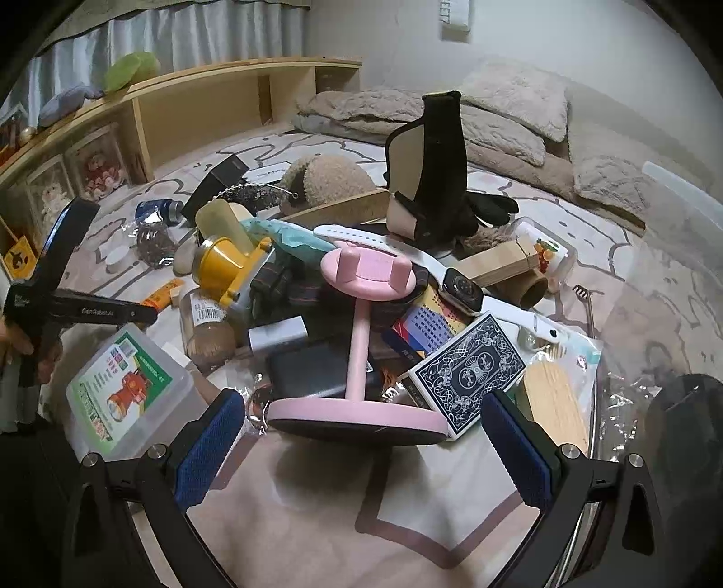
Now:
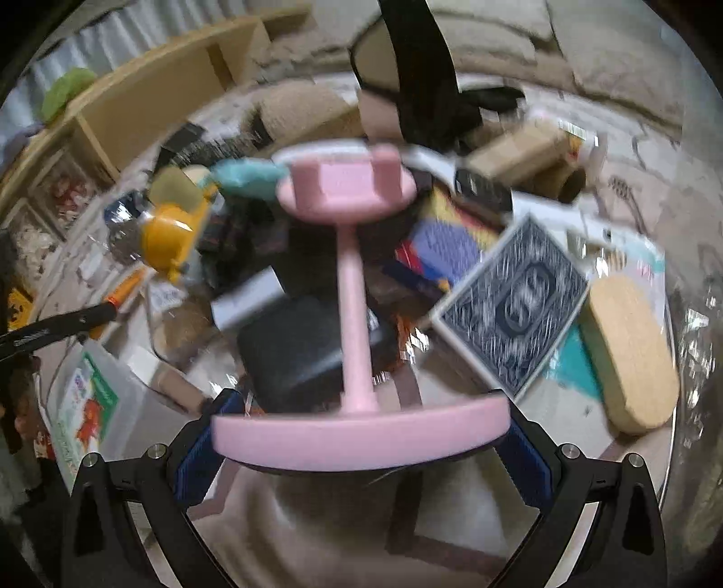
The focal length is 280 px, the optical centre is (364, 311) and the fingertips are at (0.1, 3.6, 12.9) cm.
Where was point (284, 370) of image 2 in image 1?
[300, 388]
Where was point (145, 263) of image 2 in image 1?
[195, 279]
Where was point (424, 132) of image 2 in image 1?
[430, 232]
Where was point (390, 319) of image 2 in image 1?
[380, 370]
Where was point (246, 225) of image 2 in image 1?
[290, 279]
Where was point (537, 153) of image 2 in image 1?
[511, 265]
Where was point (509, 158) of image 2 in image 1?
[488, 266]
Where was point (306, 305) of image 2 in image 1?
[322, 348]
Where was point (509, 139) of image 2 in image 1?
[492, 249]
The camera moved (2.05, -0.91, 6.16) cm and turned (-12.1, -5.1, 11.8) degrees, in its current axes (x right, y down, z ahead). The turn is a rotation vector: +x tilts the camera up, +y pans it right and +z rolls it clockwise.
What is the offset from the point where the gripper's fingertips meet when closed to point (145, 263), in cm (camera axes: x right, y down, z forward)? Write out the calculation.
In image 1: (195, 279)
Lens distortion: too large to triangulate
Estimated depth ≈ 14.9 cm
Right of the camera ≈ -15.3 cm
Down from the camera ≈ -3.4 cm
Offset = (right, down, depth) - fingertips = (-15.3, -3.4, 14.9) - (0.1, 3.6, 12.9) = (-15.4, -7.0, 2.0) cm
Is that point where the fingertips would close? no
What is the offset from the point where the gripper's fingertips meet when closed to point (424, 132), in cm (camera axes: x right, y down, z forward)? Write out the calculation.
In image 1: (430, 232)
Lens distortion: too large to triangulate
Estimated depth ≈ 21.0 cm
Right of the camera ≈ 5.4 cm
Down from the camera ≈ -16.1 cm
Offset = (right, down, depth) - fingertips = (5.4, -16.1, 21.0) - (0.1, 3.6, 12.9) = (5.3, -19.7, 8.1) cm
Is that point where the fingertips would close? no
